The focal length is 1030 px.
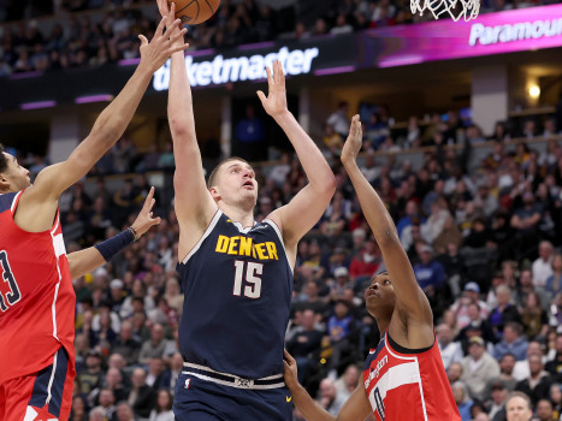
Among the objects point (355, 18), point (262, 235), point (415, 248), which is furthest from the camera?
point (355, 18)

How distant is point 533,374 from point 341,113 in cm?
1112

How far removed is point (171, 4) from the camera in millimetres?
5414

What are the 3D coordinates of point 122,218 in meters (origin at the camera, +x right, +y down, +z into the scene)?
(-3.27, 0.16, 21.17)

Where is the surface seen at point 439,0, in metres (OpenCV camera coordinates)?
(1.21, -1.60, 7.83)

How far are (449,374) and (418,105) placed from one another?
1294 centimetres

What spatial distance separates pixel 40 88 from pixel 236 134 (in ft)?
16.5

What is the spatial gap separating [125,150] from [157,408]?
10714 millimetres

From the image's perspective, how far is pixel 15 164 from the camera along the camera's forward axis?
17.9 feet

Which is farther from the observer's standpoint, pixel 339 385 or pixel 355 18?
pixel 355 18

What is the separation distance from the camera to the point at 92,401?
14.9 meters

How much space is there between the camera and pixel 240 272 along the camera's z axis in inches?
194

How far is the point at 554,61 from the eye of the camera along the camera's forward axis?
68.0ft

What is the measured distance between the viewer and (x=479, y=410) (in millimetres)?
11632

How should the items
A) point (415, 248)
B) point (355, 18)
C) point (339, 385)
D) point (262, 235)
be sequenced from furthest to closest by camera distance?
1. point (355, 18)
2. point (415, 248)
3. point (339, 385)
4. point (262, 235)

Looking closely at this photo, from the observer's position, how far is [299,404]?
5833 mm

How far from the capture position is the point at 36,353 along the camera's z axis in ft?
16.4

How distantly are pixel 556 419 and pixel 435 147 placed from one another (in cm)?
903

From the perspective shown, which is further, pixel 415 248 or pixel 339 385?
pixel 415 248

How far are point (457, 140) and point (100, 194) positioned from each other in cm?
779

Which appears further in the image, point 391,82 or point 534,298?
point 391,82

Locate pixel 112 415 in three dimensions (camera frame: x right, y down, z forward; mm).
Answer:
(-2363, 2877, 14423)

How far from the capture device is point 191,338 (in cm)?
488
